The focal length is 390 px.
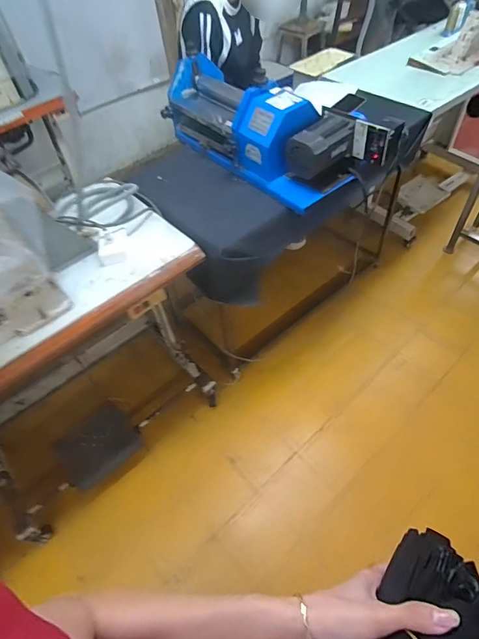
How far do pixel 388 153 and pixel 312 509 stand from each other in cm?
113.2

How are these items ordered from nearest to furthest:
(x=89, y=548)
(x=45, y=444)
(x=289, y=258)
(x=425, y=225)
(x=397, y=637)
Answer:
(x=397, y=637), (x=89, y=548), (x=45, y=444), (x=289, y=258), (x=425, y=225)

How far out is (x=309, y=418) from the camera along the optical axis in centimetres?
148.8

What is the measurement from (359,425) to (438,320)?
0.63 meters

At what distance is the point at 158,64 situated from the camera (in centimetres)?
223.7

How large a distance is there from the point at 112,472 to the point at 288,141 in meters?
1.20

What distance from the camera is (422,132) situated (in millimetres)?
1372

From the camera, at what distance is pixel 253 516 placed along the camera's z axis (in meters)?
1.31

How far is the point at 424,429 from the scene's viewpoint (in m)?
1.47

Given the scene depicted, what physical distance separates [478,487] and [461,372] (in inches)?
17.03

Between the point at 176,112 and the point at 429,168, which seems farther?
the point at 429,168

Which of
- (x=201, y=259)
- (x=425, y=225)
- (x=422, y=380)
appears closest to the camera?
(x=201, y=259)

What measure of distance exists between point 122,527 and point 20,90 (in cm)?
180.8

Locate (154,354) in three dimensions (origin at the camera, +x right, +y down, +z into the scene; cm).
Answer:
(-34.6, 14.2, 157.4)

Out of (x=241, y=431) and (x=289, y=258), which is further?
(x=289, y=258)

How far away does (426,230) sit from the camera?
2027 millimetres

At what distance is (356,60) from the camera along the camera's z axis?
5.653 feet

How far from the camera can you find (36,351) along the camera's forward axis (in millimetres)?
845

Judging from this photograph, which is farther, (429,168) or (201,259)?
(429,168)

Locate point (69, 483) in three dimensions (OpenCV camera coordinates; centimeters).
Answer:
(-57.3, 55.3, 130.2)

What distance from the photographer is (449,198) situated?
210.6 cm

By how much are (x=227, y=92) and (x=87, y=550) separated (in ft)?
5.24

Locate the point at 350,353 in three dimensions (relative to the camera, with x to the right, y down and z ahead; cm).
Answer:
(46.5, 14.3, 161.9)
